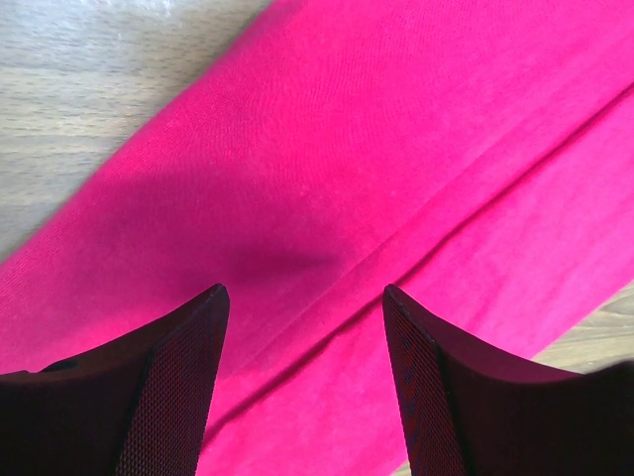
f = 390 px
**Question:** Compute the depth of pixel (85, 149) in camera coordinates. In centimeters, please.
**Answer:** Approximately 12.8 cm.

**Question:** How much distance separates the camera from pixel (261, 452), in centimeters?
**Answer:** Depth: 20.6 cm.

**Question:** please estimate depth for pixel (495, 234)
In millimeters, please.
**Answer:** 191 mm or so.

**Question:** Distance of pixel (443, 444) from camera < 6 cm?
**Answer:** No

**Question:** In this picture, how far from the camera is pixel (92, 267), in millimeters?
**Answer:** It's about 141 mm away.

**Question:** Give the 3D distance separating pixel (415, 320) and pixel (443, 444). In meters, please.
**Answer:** My estimate is 0.033 m.

